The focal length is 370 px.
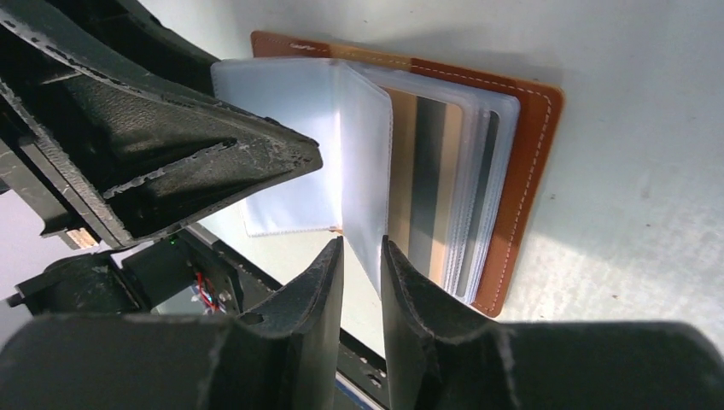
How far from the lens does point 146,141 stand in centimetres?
13.2

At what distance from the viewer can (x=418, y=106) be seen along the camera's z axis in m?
0.136

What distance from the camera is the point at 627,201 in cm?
11.5

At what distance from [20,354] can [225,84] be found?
15.1cm

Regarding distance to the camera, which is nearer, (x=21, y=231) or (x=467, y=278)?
(x=467, y=278)

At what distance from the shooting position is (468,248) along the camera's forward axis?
15.6 cm

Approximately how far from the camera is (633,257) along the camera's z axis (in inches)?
4.78

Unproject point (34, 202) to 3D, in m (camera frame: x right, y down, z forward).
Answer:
(-0.116, -0.001, 0.127)

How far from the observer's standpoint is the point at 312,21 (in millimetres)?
167

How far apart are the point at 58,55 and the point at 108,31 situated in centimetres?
5.4

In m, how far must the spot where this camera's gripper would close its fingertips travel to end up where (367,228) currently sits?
0.016

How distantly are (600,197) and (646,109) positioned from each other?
1.19 inches

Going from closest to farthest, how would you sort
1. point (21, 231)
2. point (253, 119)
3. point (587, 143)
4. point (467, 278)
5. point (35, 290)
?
point (587, 143) < point (253, 119) < point (467, 278) < point (35, 290) < point (21, 231)

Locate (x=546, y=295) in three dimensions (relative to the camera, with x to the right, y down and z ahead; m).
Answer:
(0.074, 0.037, 0.150)

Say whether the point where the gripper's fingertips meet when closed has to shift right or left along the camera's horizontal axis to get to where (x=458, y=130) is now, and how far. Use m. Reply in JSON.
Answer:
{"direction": "right", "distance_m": 0.034}

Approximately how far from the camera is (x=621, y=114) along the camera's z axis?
0.106m

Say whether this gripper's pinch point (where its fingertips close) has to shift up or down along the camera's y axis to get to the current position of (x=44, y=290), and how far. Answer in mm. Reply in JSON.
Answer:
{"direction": "down", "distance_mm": 59}

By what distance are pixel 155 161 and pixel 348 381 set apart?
9.83 inches

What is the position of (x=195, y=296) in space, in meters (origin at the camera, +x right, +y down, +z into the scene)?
(-0.206, 0.112, 0.446)

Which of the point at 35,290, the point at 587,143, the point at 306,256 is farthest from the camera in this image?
the point at 35,290

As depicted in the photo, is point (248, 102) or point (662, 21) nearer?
point (662, 21)

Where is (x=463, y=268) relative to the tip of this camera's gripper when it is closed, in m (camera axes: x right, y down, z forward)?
(0.045, 0.011, 0.013)

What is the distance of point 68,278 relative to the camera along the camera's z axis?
0.334 metres

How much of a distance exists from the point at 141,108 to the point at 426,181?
107 millimetres

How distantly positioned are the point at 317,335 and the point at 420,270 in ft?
0.355

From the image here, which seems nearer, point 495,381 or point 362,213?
point 495,381

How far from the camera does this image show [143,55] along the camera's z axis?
154 millimetres
